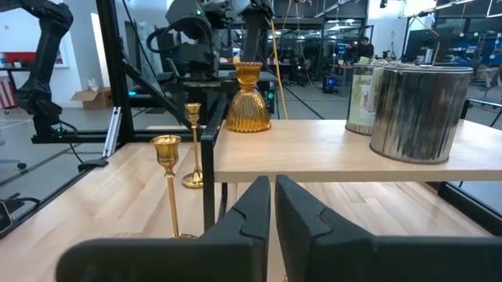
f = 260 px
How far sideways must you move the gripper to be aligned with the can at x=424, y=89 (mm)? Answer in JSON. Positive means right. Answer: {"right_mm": 153}
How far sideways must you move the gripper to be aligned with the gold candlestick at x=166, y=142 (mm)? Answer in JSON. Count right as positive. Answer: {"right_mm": -101}
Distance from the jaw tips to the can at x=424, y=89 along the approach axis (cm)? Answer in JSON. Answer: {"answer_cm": 14.2}
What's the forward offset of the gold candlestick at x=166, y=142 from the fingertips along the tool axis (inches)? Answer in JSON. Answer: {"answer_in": 6.4}
